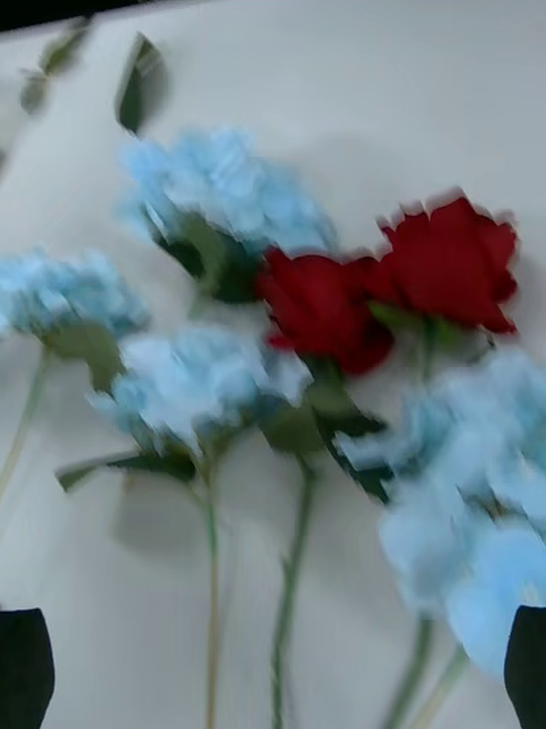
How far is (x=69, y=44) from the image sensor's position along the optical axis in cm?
68.8

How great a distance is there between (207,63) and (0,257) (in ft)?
1.11

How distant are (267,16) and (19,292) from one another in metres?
0.35

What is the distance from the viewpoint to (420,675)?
0.27m

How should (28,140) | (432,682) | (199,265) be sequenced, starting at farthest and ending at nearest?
(28,140)
(199,265)
(432,682)

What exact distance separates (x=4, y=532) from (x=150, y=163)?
363 millimetres

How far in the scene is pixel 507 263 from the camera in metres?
0.26

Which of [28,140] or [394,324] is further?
[28,140]

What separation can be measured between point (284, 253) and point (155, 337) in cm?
17.0

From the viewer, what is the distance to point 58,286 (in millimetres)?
434

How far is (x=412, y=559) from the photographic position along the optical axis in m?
0.19

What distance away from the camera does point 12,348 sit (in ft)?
1.84

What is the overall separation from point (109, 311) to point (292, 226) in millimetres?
201

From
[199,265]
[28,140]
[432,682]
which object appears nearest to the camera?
[432,682]

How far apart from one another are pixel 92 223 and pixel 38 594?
1.200ft

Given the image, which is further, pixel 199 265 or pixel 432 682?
pixel 199 265

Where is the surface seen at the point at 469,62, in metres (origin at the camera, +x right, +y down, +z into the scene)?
(0.138, -0.213, 0.364)

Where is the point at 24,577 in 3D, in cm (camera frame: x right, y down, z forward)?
(-21.8, 18.7, 44.6)

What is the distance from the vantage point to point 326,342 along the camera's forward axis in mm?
303

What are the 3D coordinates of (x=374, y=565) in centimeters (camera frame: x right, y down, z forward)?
(5.8, 11.6, 29.7)

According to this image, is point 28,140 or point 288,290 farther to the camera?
point 28,140

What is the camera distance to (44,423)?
49.3cm

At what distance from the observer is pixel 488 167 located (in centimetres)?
33.3
